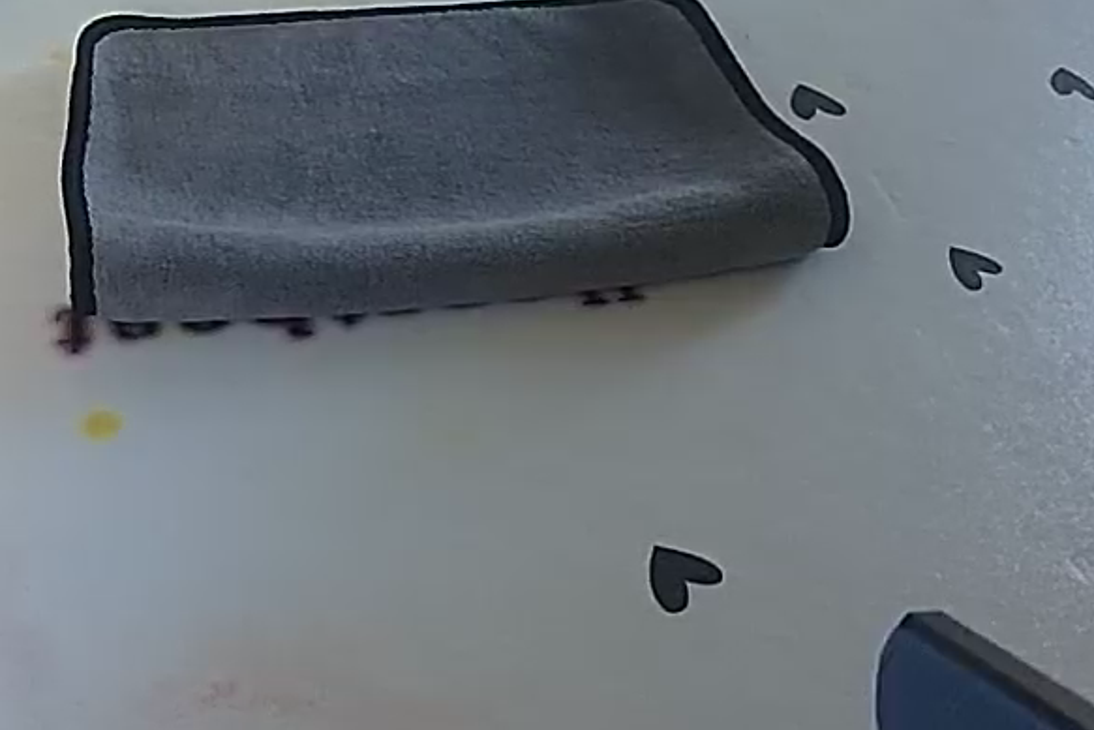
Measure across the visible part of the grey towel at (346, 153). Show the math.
Actual span ≈ 29.0 cm
Edges: (64, 185), (767, 106)
Span in the image = √((767 - 64)² + (185 - 106)²) = 707 px
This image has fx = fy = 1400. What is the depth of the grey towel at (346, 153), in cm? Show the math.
Distance = focal length · actual span / span in the image = 1400 · 29.0 / 707 = 57.4 cm
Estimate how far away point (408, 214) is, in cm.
52.5
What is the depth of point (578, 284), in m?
0.515
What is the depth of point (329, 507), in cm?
44.3
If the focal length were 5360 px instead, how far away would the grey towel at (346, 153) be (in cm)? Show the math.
Distance = focal length · actual span / span in the image = 5360 · 29.0 / 707 = 219.9 cm
